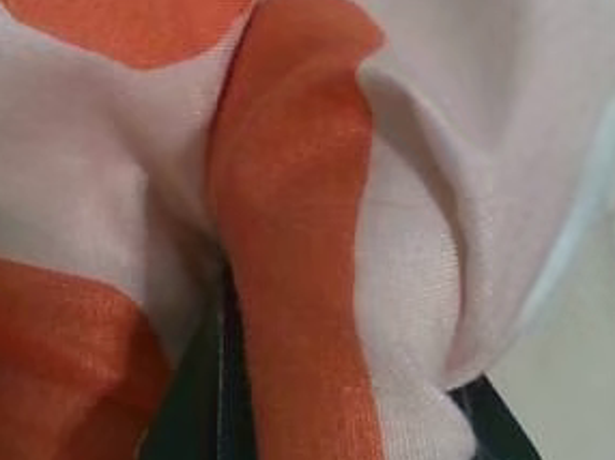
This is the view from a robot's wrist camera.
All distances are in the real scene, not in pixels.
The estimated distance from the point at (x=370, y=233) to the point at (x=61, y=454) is 42 millimetres.
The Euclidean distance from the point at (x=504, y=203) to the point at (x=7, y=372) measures 56 millimetres.
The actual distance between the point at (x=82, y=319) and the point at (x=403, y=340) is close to 39 millimetres.
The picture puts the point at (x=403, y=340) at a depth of 73 millimetres.
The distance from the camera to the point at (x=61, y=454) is 91 millimetres.
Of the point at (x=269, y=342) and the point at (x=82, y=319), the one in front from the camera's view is the point at (x=269, y=342).
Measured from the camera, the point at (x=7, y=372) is 95 millimetres away.
